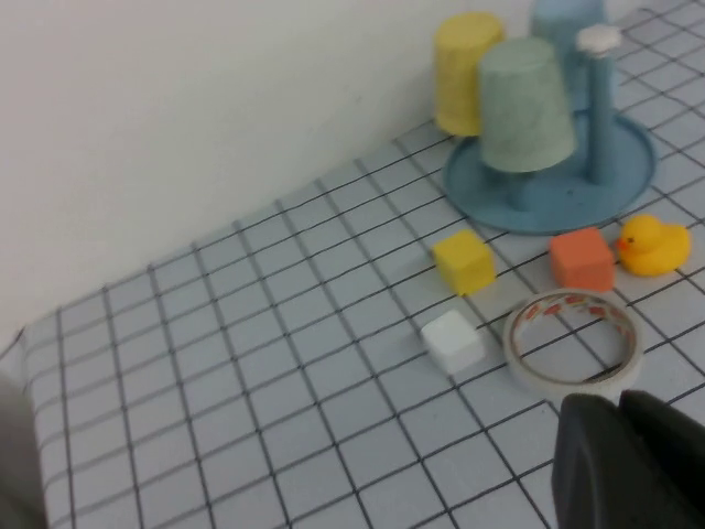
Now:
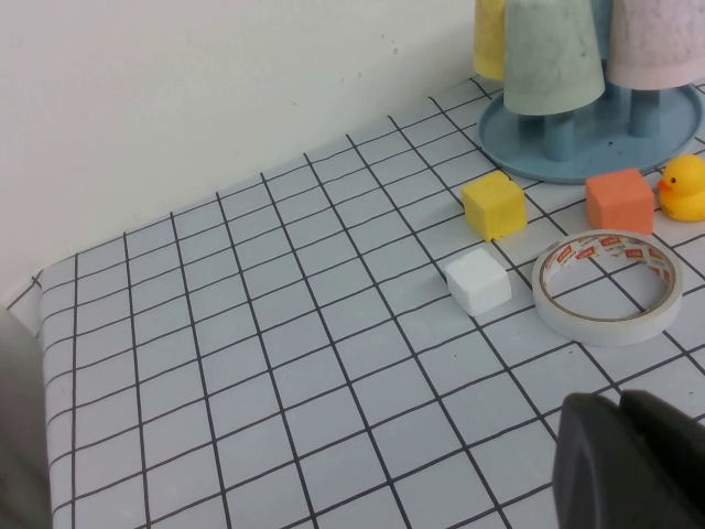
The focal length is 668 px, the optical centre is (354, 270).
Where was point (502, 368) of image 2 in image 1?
[479, 428]
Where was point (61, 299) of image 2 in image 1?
[47, 358]
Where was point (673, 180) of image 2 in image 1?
[631, 240]
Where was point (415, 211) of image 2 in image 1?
[388, 263]
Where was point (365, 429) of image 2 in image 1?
[352, 491]
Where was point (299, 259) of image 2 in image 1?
[279, 315]
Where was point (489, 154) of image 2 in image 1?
[456, 203]
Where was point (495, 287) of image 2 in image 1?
[469, 348]
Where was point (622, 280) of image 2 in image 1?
[587, 337]
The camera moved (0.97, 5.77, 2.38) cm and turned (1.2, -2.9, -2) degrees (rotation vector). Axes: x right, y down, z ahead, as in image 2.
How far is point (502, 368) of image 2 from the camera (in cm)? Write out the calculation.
Same point in image 1: (479, 428)
Lens distortion: small
With the camera's turn undone = (479, 428) rotated by (-1.2, 2.9, 2) degrees = (509, 450)
Disparity in y = 450 - 368 = 82 px
Pixels from centre = 450 - 270 = 180 px
Depth = (focal length * move down - pixels from centre * move ahead) / disparity = (668 * 5.77 - 180 * 2.38) / 82 = (3854.36 - 428.4) / 82 = 3425.96 / 82 = 41.8 cm
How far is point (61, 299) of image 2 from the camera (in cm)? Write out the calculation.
Same point in image 1: (47, 358)
Lens distortion: small
With the camera's turn undone = (47, 358) rotated by (-1.2, 2.9, 2) degrees = (83, 360)
Disparity in y = 360 - 299 = 61 px
Pixels from centre = 360 - 270 = 90 px
Depth = (focal length * move down - pixels from centre * move ahead) / disparity = (668 * 5.77 - 90 * 2.38) / 61 = (3854.36 - 214.2) / 61 = 3640.16 / 61 = 59.7 cm
